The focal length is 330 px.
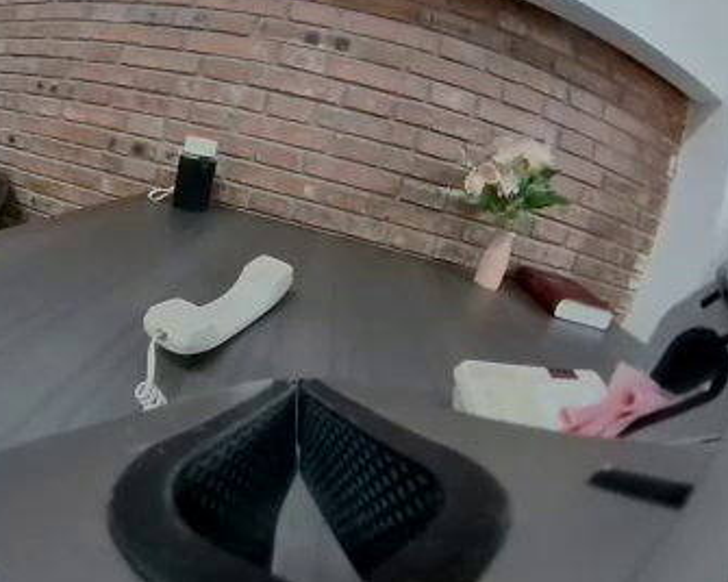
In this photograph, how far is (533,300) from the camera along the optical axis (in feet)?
2.469

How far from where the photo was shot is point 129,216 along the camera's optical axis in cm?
47.3

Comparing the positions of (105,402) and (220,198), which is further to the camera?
(220,198)

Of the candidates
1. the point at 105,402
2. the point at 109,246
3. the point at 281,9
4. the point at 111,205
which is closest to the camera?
the point at 105,402

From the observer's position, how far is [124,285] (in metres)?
0.304

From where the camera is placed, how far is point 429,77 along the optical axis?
65.8cm

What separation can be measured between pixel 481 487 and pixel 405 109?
0.772 metres

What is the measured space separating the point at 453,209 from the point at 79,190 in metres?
1.022

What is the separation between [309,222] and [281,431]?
70.7cm

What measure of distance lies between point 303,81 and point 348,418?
2.475ft

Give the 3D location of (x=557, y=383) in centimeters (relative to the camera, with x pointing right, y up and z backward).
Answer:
(16.2, -8.1, -27.0)

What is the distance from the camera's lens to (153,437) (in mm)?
69

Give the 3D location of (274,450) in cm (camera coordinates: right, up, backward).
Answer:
(-2.6, -5.1, -9.9)

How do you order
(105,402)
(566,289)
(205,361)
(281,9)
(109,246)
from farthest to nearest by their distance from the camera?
(566,289), (281,9), (109,246), (205,361), (105,402)

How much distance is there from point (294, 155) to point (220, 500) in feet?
2.423

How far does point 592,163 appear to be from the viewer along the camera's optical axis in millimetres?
781

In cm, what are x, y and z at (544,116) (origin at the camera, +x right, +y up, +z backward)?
(47.2, 40.9, -71.9)

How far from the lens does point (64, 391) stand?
0.170 m

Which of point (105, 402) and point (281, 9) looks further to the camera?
point (281, 9)

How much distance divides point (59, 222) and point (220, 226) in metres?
0.291

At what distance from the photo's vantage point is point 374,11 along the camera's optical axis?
1.910ft

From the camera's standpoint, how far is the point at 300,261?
1.810 ft

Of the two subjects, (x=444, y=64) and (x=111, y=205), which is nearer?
(x=111, y=205)
